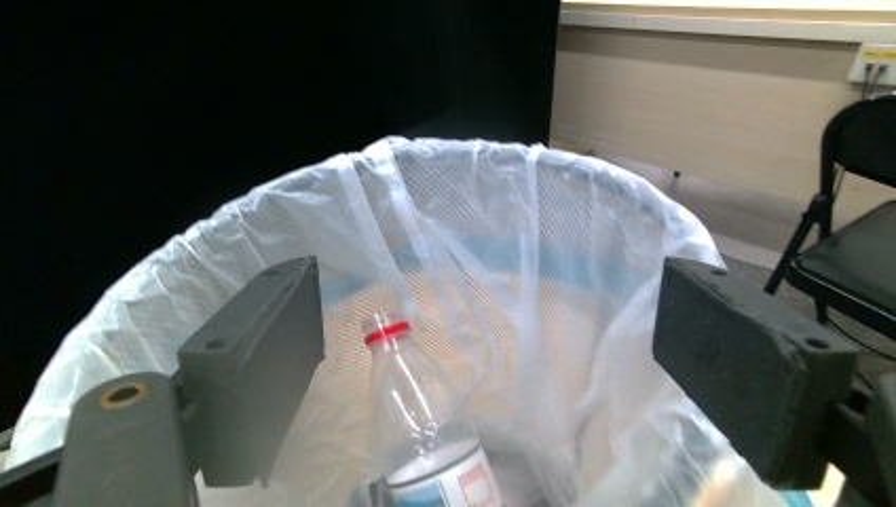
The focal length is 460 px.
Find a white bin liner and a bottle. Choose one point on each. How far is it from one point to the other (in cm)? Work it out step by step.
White bin liner: at (506, 237), depth: about 27.3 cm
Bottle: at (430, 461), depth: about 27.5 cm
Difference across the image: about 14.2 cm
Depth difference = 27.5 - 27.3 = 0.2 cm
Straight-line distance = sqrt(difference across the image^2 + depth difference^2) = sqrt(14.2^2 + 0.2^2) = 14.2 cm
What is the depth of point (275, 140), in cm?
112.9
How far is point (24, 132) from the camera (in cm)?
85.2
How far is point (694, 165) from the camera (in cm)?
155.3
